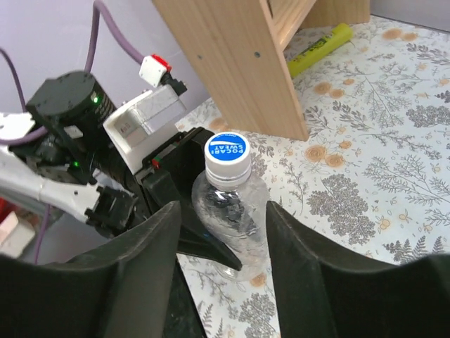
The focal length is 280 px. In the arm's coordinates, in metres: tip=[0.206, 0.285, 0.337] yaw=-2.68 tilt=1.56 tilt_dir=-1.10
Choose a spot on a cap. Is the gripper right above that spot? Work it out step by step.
Cap: at (227, 149)
Going straight down, the gripper lands at: (322, 320)
Error right in the image ≈ 0.003 m
Error up in the image ≈ 0.041 m
Image right, in the arm's axes = (cos(yaw), sin(yaw)) = (cos(-2.68), sin(-2.68)) = (-0.895, -0.445)
Image up, in the arm's axes = (-sin(yaw), cos(yaw)) = (0.445, -0.895)
Move = error right × image right + error up × image up = 0.003 × (-0.895, -0.445) + 0.041 × (0.445, -0.895) = (0.016, -0.038) m
Target = tip + move = (0.206, 0.285) + (0.016, -0.038) = (0.222, 0.247) m
Length of the move = √(0.016² + (-0.038)²) = 0.041 m
Lined up (within 0.02 m)? 0.041 ≥ 0.02, so no
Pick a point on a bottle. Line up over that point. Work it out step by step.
Bottle: at (230, 196)
Going straight down, the gripper lands at: (322, 320)
Error right in the image ≈ -0.011 m
Error up in the image ≈ 0.031 m
Image right, in the arm's axes = (cos(yaw), sin(yaw)) = (cos(-2.68), sin(-2.68)) = (-0.895, -0.445)
Image up, in the arm's axes = (-sin(yaw), cos(yaw)) = (0.445, -0.895)
Move = error right × image right + error up × image up = -0.011 × (-0.895, -0.445) + 0.031 × (0.445, -0.895) = (0.024, -0.023) m
Target = tip + move = (0.206, 0.285) + (0.024, -0.023) = (0.230, 0.262) m
Length of the move = √(0.024² + (-0.023)²) = 0.033 m
Lined up before the move (within 0.02 m)? 0.033 ≥ 0.02, so no
